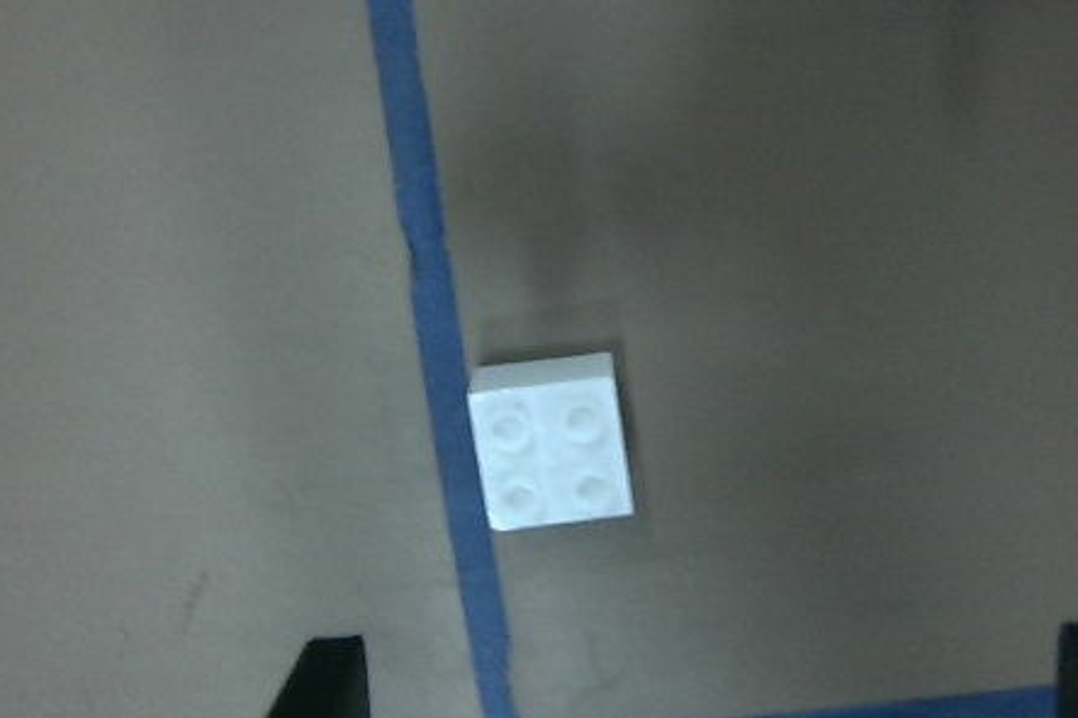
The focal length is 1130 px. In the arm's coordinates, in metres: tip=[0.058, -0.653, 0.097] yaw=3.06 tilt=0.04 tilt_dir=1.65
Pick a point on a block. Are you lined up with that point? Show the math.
Block: at (556, 444)
Going straight down, the gripper lands at: (670, 428)
Offset right in the image ~ -0.026 m
Offset up in the image ~ 0.003 m
Image right, in the arm's axes = (cos(yaw), sin(yaw)) = (cos(3.06), sin(3.06)) = (-0.997, 0.082)
Image up, in the arm's axes = (-sin(yaw), cos(yaw)) = (-0.082, -0.997)
Move = offset right * image right + offset up * image up = -0.026 * (-0.997, 0.082) + 0.003 * (-0.082, -0.997) = (0.026, -0.005) m
Target = tip + move = (0.058, -0.653) + (0.026, -0.005) = (0.084, -0.658) m
Length of the move = sqrt(0.026**2 + (-0.005)**2) = 0.026 m
Lined up (within 0.02 m)? 0.026 >= 0.02, so no
